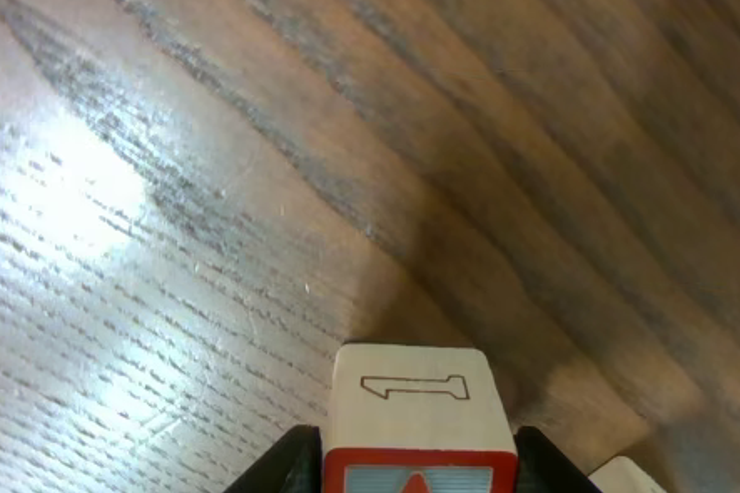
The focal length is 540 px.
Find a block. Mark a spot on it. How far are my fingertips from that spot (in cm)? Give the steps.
Where the fingertips would meet: pixel (404, 454), depth ≈ 9.5 cm
Block: pixel (418, 440), depth ≈ 8.3 cm
Forward = object depth − fingertip depth = 8.3 − 9.5 = -1.2 cm
Right of the fingertips ≈ 0.2 cm
Down from the fingertips ≈ -0.7 cm
Distance = √(forward² + right² + down²) = √((-1.2)² + 0.2² + (-0.7)²) = 1.4 cm
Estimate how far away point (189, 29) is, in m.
0.085
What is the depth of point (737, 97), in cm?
9.4
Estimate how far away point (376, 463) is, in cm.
8.1
